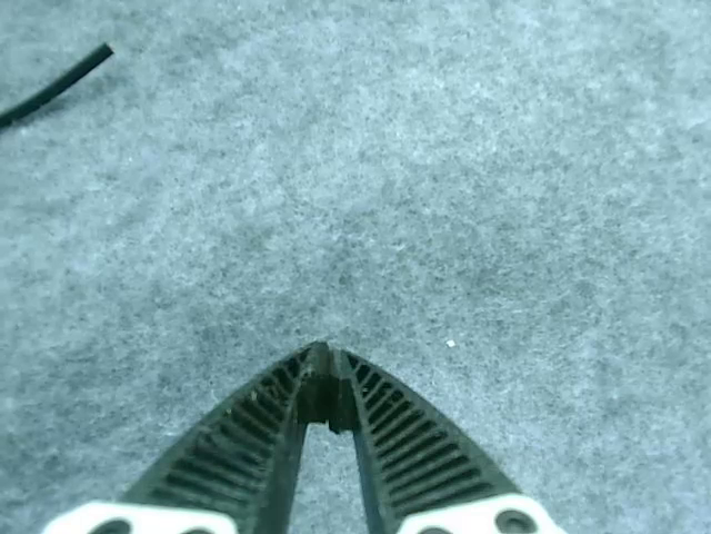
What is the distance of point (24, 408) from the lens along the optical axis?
135mm

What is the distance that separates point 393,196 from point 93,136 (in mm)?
96

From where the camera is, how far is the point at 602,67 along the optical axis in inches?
7.22

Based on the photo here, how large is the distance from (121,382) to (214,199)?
5.9 centimetres

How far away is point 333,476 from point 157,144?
0.374 ft

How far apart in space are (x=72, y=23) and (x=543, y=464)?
0.674ft

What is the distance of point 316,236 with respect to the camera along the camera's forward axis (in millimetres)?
156

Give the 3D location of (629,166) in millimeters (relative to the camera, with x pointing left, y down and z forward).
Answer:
(-88, -35, 173)

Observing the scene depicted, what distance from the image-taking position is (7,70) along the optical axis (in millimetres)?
162

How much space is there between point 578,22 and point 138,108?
16.0 cm

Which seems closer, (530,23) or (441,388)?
(441,388)

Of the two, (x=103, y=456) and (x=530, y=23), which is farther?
(x=530, y=23)

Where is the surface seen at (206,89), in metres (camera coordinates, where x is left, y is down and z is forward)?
(0.055, -0.058, 0.166)

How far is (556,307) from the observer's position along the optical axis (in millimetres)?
157

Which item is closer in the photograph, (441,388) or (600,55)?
(441,388)

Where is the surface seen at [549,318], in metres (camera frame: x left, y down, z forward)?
(-0.055, 0.016, 0.156)

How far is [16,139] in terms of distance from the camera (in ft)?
0.510

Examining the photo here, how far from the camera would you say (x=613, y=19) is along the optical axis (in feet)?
0.624

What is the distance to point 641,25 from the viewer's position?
0.191 meters

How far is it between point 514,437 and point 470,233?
63 mm

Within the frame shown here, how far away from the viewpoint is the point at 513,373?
15.1 cm
